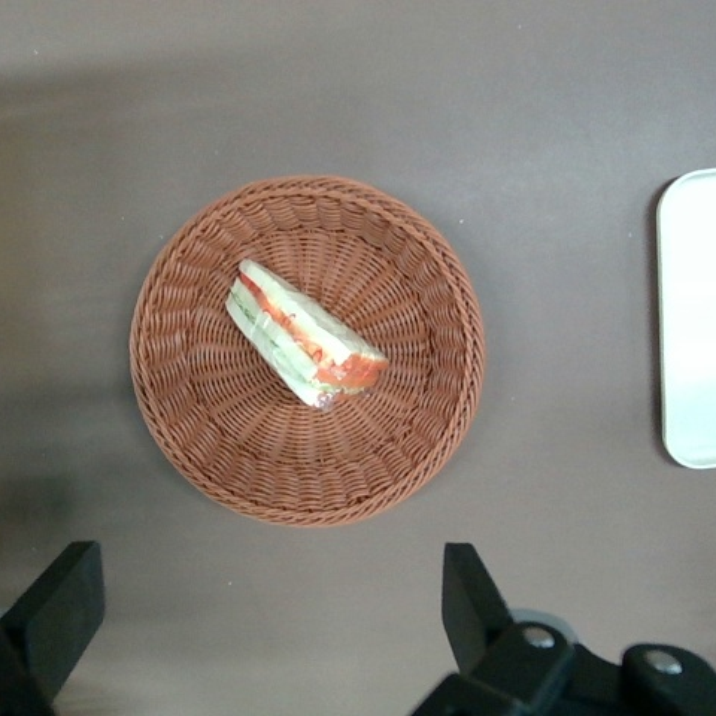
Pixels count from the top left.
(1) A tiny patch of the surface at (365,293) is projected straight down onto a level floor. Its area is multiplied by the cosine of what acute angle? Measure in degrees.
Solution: 8°
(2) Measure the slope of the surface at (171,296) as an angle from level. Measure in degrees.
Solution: 60°
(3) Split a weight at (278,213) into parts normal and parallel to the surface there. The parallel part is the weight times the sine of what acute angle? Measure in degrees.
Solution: 58°
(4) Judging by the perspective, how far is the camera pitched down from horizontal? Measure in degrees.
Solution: 81°
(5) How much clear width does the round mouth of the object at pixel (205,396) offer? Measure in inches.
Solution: 11 inches
